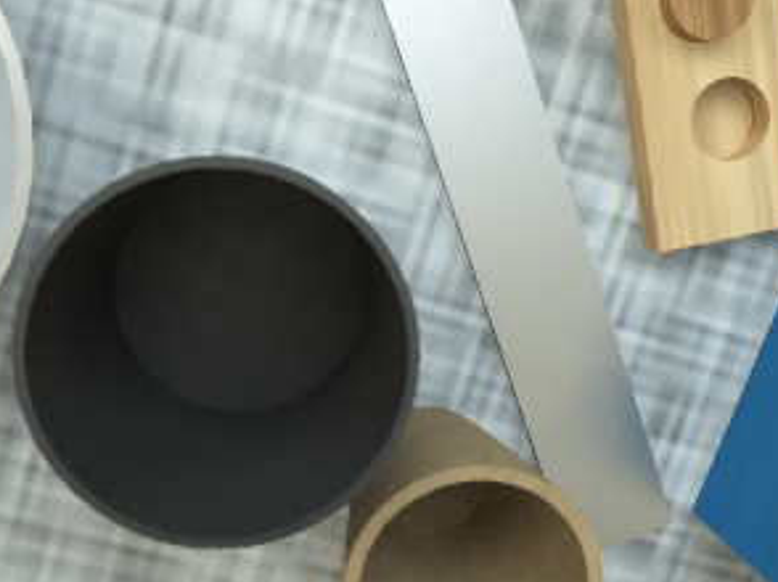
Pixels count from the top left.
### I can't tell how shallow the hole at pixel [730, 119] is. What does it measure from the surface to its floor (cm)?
1

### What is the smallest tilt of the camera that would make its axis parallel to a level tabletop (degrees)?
79

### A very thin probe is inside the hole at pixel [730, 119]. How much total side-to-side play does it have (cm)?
2

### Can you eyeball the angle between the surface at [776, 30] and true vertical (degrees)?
90

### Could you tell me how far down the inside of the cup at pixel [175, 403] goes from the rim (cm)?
7

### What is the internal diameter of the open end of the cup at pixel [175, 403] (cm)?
6

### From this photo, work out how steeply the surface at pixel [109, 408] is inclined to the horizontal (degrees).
89

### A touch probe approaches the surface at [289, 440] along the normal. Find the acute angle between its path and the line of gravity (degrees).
89

